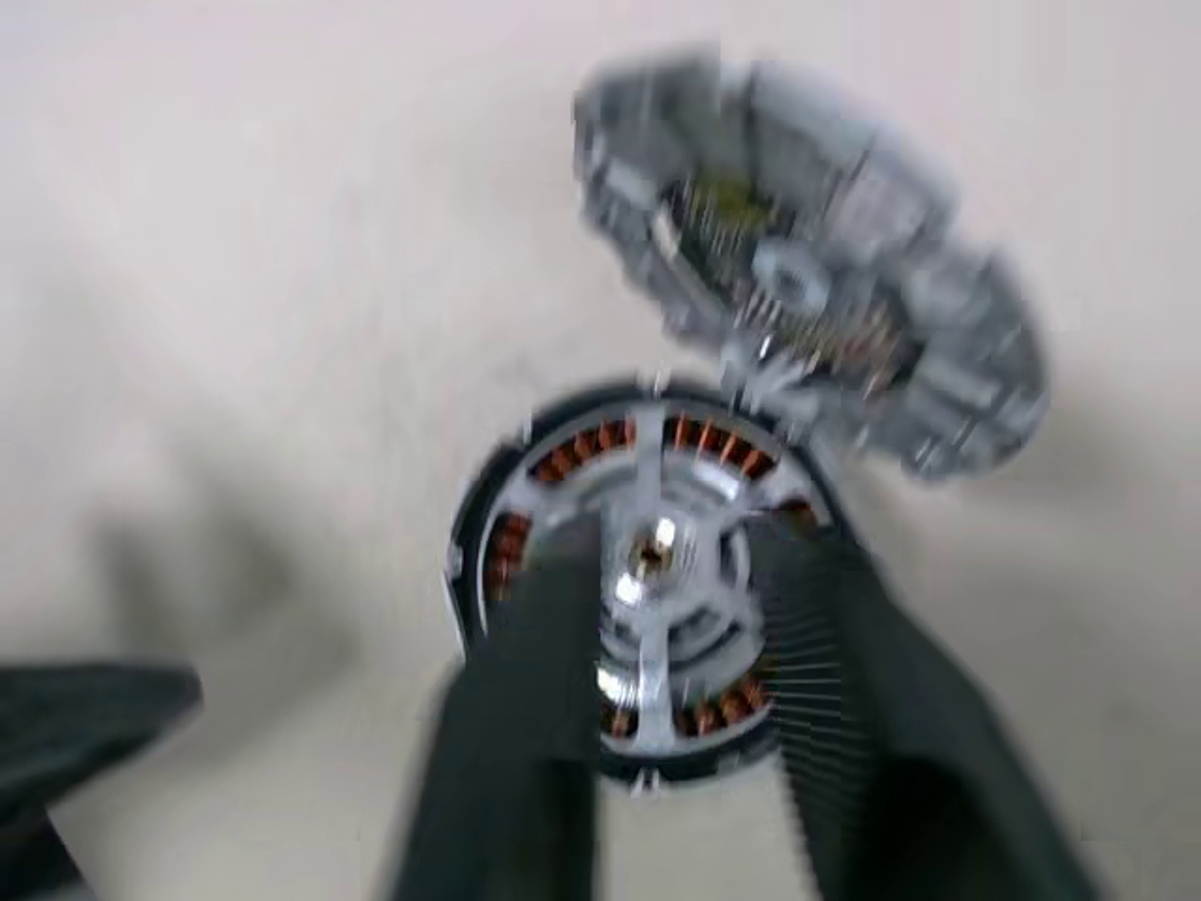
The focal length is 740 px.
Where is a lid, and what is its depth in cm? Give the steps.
Location: (781, 229)
Edge pixels: (614, 70), (1009, 455)
Apparent size = √((1009 − 614)² + (455 − 70)²) = 552 px
Real size ≈ 8.8 cm
Depth = focal length × real size / apparent size = 740 × 8.8 / 552 = 11.8 cm
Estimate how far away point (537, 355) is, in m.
0.215
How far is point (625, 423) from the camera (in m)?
0.174
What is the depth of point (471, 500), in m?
0.168
